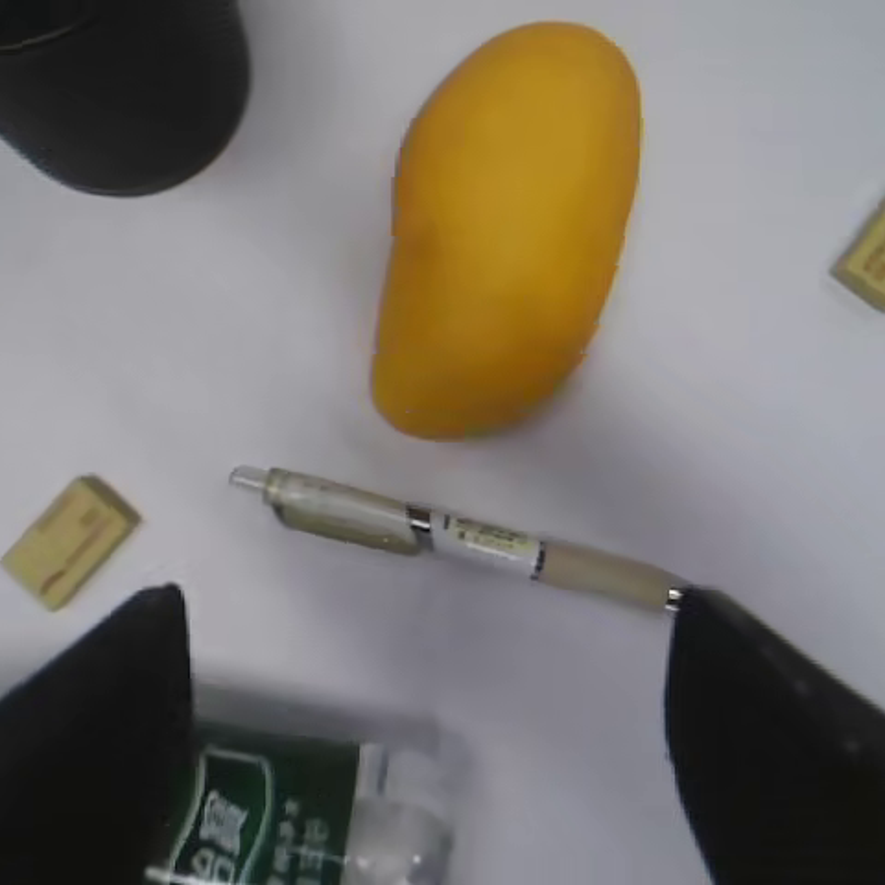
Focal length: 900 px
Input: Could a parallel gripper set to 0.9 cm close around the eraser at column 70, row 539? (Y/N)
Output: N
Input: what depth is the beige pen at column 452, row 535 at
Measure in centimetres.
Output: 26 cm
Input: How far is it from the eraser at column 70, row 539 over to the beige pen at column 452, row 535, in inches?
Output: 4 in
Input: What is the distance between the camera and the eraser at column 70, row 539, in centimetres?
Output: 25 cm
